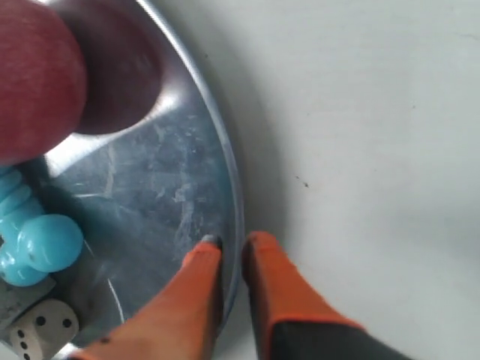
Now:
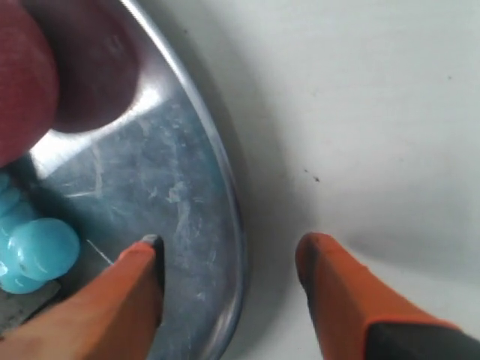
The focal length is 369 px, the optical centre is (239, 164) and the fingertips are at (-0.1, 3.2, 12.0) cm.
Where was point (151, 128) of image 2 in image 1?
[166, 135]
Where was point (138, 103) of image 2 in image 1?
[156, 111]
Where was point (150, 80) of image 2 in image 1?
[170, 92]
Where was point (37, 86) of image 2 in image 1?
[73, 92]
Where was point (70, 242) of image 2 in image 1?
[76, 238]
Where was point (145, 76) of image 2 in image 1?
[166, 87]
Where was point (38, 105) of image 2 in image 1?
[71, 109]
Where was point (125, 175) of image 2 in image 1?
[136, 176]
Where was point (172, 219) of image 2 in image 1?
[176, 217]
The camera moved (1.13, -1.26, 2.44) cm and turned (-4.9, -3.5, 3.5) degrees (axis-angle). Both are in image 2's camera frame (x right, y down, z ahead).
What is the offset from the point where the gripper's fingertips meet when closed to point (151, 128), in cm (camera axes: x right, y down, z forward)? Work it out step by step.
Match in image 1: (166, 135)
Lens distortion: small
Without the rotation = (166, 135) rotated by (4.9, 3.5, -3.5) degrees = (186, 107)
Shift in x = 186 − 151 = 35 px
Pixels from centre = 186 − 239 = -53 px
Depth = (focal length × move right − pixels from centre × move ahead) ÷ shift = (369 × 1.13 − (-53) × 2.44) ÷ 35 = (416.97 − (-129.32)) ÷ 35 = 546.29 ÷ 35 = 15.6 cm
Right of the camera = (x − centre x) × depth ÷ focal length = (151 − 239) × 15.6 ÷ 369 = -3.7 cm
Down from the camera = (y − centre y) × depth ÷ focal length = (128 − 164) × 15.6 ÷ 369 = -1.5 cm
Offset = (right, down, depth) − fingertips = (-3.7, -1.5, 15.6) − (-0.1, 3.2, 12.0) = (-3.6, -4.7, 3.6) cm
If I closed now, would that point be between the fingertips? no
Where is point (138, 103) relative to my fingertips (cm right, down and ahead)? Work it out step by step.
Match in image 1: (156, 111)
Lens distortion: small
Without the rotation = (156, 111) rotated by (4.9, 3.5, -3.5) degrees = (174, 84)
Shift in x = 174 − 138 = 36 px
Pixels from centre = 174 − 239 = -65 px
Depth = (focal length × move right − pixels from centre × move ahead) ÷ shift = (369 × 1.13 − (-65) × 2.44) ÷ 36 = (416.97 − (-158.6)) ÷ 36 = 575.57 ÷ 36 = 16.0 cm
Right of the camera = (x − centre x) × depth ÷ focal length = (138 − 239) × 16.0 ÷ 369 = -4.4 cm
Down from the camera = (y − centre y) × depth ÷ focal length = (103 − 164) × 16.0 ÷ 369 = -2.6 cm
Offset = (right, down, depth) − fingertips = (-4.4, -2.6, 16.0) − (-0.1, 3.2, 12.0) = (-4.3, -5.8, 4.0) cm
If I closed now, would that point be between the fingertips? no
